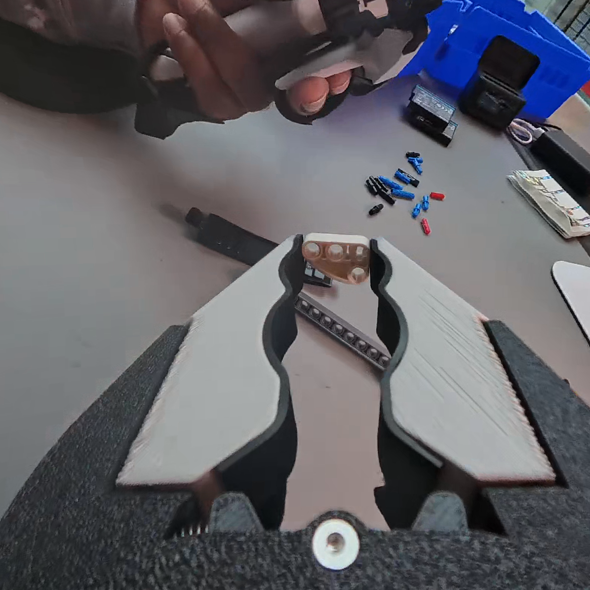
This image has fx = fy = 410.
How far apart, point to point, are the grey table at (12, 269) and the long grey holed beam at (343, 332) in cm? 16.3 cm.
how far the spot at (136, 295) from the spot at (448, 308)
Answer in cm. 16.6 cm.
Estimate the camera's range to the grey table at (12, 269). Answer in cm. 20.4 cm.
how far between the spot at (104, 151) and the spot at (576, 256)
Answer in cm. 44.3 cm.
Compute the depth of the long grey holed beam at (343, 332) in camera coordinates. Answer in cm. 23.3 cm.
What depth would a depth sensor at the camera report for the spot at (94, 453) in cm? 7.2 cm.
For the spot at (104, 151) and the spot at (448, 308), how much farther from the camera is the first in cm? 17.1 cm.
